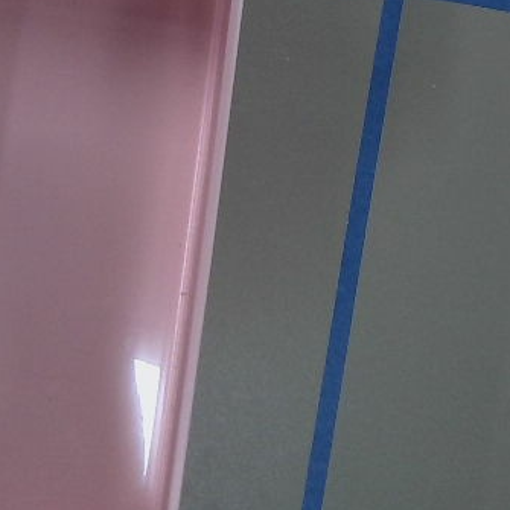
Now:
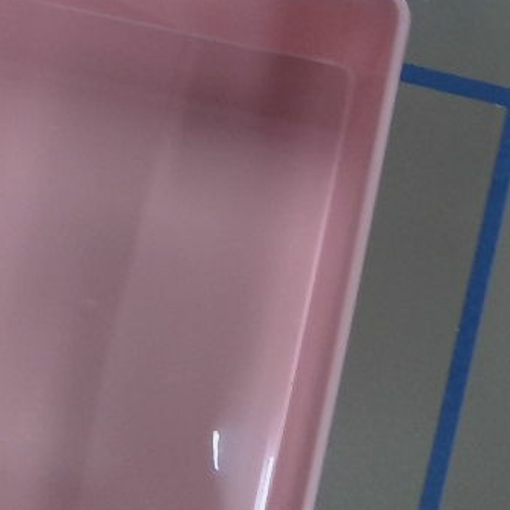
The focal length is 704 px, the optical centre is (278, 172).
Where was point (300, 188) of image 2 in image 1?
[174, 91]
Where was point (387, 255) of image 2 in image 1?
[271, 154]
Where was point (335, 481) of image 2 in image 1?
[235, 385]
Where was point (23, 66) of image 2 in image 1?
out of view
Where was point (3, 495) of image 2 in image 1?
out of view
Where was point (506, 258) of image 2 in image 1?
[391, 147]
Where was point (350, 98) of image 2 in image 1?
out of view
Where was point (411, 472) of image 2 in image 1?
[310, 368]
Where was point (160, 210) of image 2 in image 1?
[24, 127]
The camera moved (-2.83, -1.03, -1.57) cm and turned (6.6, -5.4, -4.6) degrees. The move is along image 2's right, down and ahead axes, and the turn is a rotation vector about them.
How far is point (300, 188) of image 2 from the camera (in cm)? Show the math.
In image 1: (174, 91)
Lens distortion: small
With the camera's turn undone = (174, 91) rotated by (-6.6, 5.4, 4.6) degrees = (245, 167)
Shift in x = 245 - 300 = -55 px
Pixels from centre = 245 - 278 = -33 px
Depth = (focal length × move right - pixels from centre × move ahead) / shift = (704 × (-2.83) - (-33) × (-1.57)) / (-55) = (-1992.32 - 51.81) / (-55) = -2044.13 / (-55) = 37.2 cm
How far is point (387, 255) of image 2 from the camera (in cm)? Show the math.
In image 1: (271, 154)
Lens distortion: small
With the camera's turn undone = (271, 154) rotated by (-6.6, 5.4, 4.6) degrees = (336, 237)
Shift in x = 336 - 387 = -51 px
Pixels from centre = 336 - 278 = 58 px
Depth = (focal length × move right - pixels from centre × move ahead) / shift = (704 × (-2.83) - 58 × (-1.57)) / (-51) = (-1992.32 - (-91.06)) / (-51) = -1901.26 / (-51) = 37.3 cm
